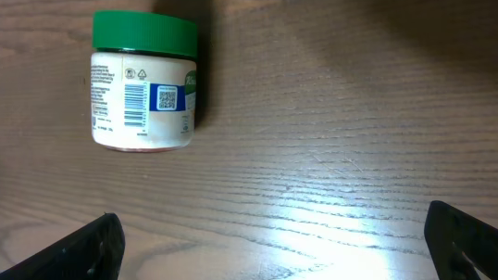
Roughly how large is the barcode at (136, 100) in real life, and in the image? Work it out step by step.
Real size: about 2.5 cm
Edges: (135, 126), (137, 83)
Size in pixels = sqrt((137 - 135)^2 + (126 - 83)^2) = 43 px
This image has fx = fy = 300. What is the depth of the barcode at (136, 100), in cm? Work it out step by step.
Depth = focal length * real size / size in pixels = 300 * 2.5 / 43 = 17.4 cm
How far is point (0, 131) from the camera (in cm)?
32.9
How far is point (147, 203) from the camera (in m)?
0.265
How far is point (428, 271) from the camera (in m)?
0.188
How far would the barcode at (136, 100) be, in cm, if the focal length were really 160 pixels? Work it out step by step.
Depth = focal length * real size / size in pixels = 160 * 2.5 / 43 = 9.3 cm
